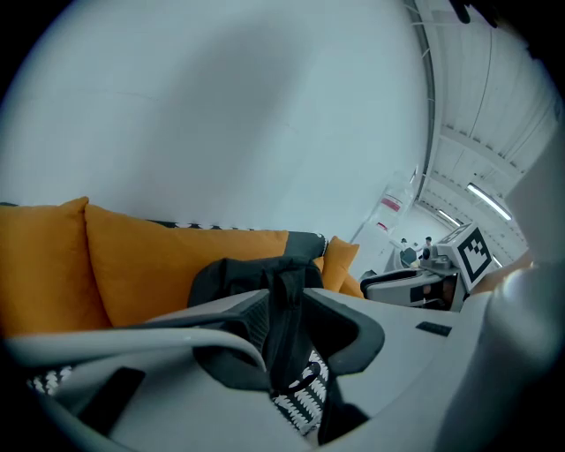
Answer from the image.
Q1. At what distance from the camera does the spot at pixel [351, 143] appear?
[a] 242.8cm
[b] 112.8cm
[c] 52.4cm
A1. c

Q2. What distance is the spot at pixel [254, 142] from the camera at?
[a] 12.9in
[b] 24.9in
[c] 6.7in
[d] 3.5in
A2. a

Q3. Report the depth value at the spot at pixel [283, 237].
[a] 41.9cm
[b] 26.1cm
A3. a

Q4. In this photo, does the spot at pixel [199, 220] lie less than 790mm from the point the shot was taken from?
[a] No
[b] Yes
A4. b

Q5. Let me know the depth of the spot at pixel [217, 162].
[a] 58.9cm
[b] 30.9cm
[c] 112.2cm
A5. b

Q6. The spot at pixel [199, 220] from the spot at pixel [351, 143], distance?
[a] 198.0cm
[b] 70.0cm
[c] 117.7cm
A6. b

